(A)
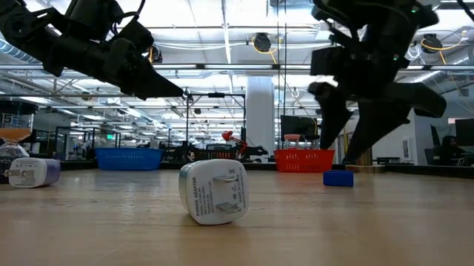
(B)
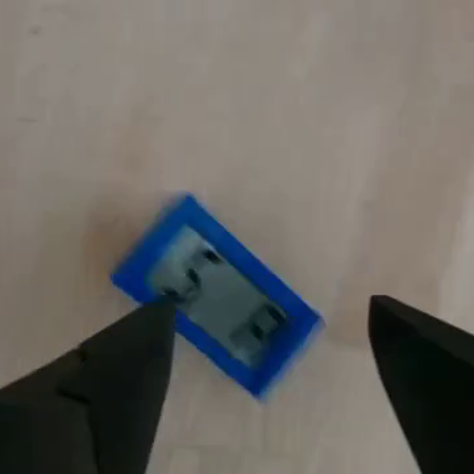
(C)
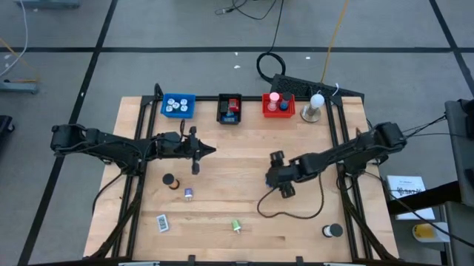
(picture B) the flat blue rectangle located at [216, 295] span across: 3.4 centimetres
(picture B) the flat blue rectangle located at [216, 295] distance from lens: 13.5 centimetres
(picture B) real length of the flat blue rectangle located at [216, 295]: 6.3 centimetres
